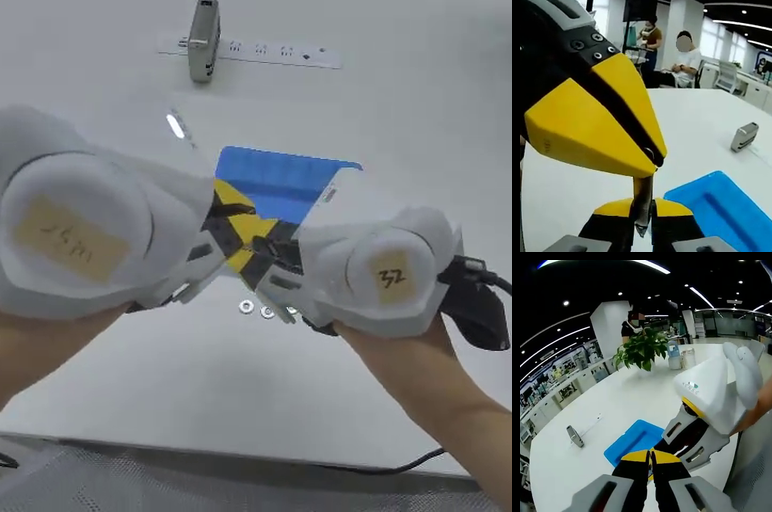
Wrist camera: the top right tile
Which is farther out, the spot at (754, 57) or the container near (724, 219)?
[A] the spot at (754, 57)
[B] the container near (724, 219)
A
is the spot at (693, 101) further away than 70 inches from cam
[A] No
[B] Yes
A
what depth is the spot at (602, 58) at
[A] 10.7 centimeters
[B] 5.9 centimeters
B
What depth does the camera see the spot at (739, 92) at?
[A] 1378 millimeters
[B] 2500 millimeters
B
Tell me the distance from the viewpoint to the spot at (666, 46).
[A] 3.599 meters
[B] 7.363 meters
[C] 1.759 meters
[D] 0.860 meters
A
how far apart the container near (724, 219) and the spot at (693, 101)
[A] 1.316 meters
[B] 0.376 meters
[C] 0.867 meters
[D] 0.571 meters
D
